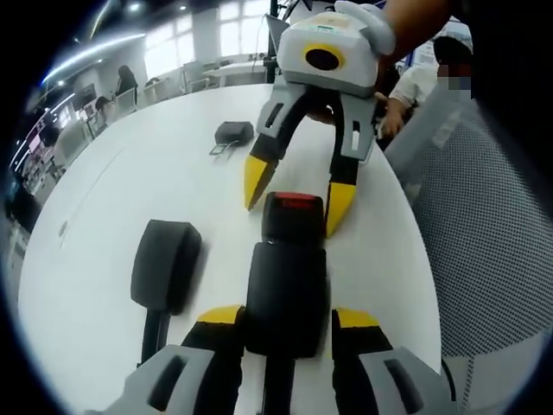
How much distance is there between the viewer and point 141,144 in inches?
11.17

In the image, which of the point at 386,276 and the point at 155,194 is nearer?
the point at 386,276

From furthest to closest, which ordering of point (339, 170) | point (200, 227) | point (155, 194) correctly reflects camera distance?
point (155, 194) → point (200, 227) → point (339, 170)

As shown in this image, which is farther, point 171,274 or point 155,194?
point 155,194

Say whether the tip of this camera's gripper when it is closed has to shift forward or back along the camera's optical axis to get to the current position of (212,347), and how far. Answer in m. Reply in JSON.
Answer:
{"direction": "back", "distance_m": 0.055}

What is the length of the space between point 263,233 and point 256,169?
0.053 meters

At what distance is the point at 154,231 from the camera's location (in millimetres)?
126

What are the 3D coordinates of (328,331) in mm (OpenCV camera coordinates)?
(32, 79, 114)

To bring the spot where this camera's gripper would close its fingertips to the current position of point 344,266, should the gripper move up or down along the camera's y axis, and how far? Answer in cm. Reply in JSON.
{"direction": "up", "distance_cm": 2.1}

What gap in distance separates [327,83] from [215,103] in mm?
437

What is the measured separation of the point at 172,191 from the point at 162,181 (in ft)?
0.119

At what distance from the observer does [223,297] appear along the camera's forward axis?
12.6cm

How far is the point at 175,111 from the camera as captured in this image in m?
0.407

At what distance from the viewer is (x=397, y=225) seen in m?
0.171

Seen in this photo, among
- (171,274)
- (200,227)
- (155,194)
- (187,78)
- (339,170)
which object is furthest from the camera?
(187,78)

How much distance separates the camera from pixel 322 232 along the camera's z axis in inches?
5.73

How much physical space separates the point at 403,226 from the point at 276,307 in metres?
0.160

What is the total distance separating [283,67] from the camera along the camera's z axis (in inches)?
4.53

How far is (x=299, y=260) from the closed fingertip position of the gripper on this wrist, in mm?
34

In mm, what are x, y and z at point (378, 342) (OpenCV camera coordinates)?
(43, 55, 62)

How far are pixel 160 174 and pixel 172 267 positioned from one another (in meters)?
0.173

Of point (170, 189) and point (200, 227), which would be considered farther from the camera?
point (170, 189)

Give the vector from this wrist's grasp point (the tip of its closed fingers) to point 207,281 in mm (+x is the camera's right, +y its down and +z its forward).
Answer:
(-65, -11, 17)

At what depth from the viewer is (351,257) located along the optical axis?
0.492ft

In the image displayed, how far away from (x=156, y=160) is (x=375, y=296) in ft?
1.133

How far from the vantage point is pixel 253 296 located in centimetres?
10.2

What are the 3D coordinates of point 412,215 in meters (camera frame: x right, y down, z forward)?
(0.153, -0.008, 0.181)
